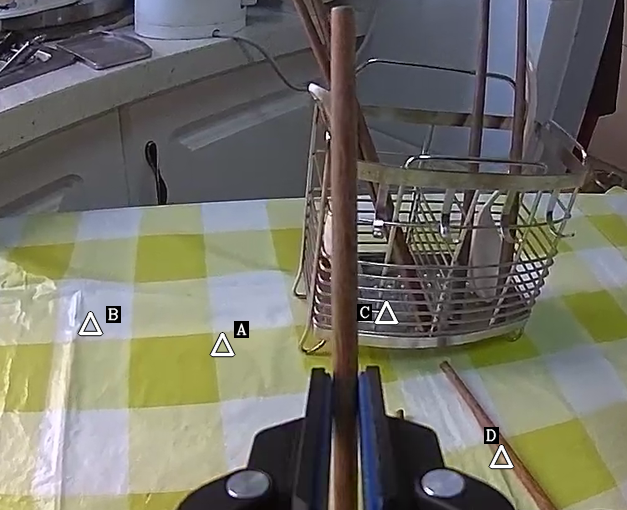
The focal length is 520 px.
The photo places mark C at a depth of 12.9 inches.
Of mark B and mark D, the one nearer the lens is mark D.
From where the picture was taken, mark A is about 13.2 inches away.
